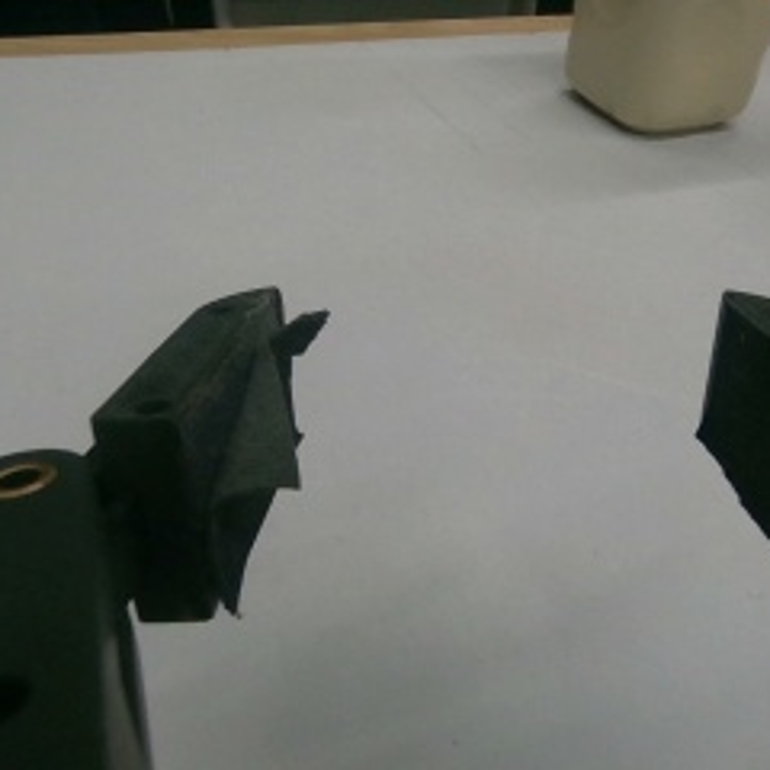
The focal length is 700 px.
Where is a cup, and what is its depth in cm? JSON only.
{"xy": [672, 59], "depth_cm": 32.0}
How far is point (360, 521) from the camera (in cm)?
16.4
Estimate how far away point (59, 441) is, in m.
0.17
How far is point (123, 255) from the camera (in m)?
0.23
